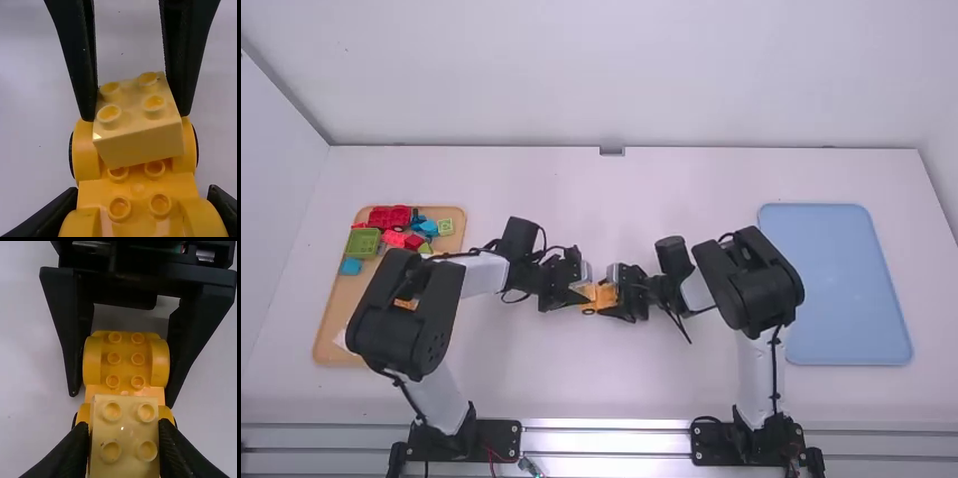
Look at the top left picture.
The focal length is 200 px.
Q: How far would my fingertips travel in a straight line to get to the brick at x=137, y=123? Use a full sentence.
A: From the fingertips, the distance to the brick at x=137, y=123 comes to 4 cm.
